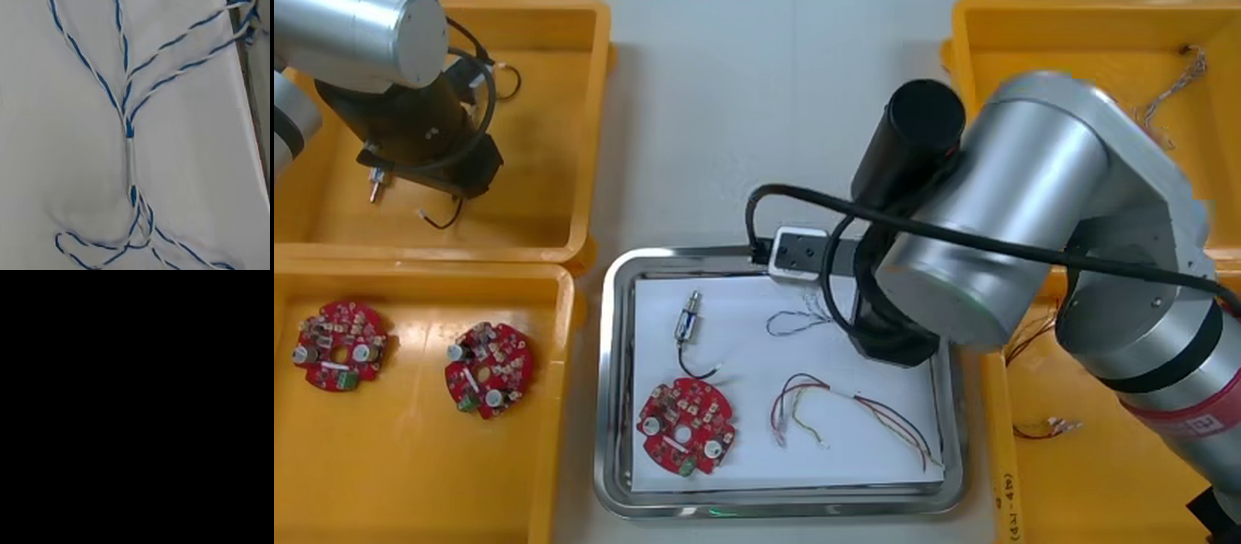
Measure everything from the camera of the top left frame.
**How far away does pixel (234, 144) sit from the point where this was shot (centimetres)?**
about 18.0 centimetres

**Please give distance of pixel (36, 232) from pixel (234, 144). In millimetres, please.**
about 95 millimetres

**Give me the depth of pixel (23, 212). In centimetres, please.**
about 18.8 centimetres

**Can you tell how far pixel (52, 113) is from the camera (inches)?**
about 6.9 inches

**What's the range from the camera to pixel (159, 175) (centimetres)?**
about 18.4 centimetres

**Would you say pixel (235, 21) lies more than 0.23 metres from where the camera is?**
no

